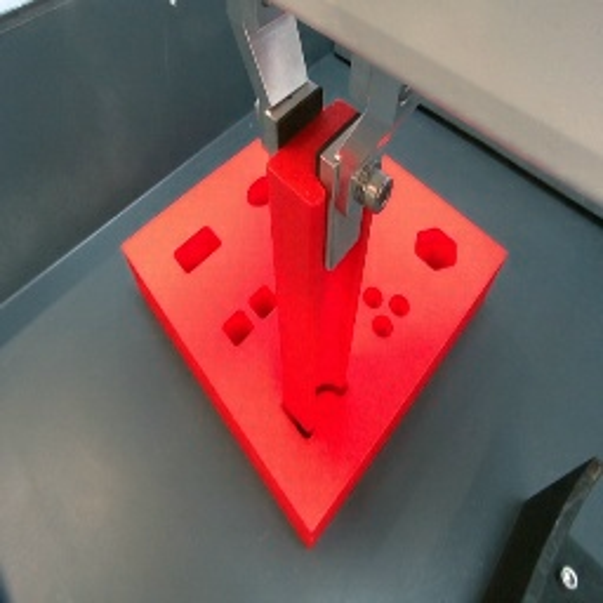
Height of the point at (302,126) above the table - 0.195 meters
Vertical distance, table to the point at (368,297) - 0.041 meters
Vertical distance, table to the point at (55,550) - 0.000 meters
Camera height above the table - 0.275 meters
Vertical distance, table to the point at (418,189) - 0.049 meters
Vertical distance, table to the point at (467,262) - 0.049 meters
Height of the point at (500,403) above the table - 0.000 meters
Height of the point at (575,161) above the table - 0.234 meters
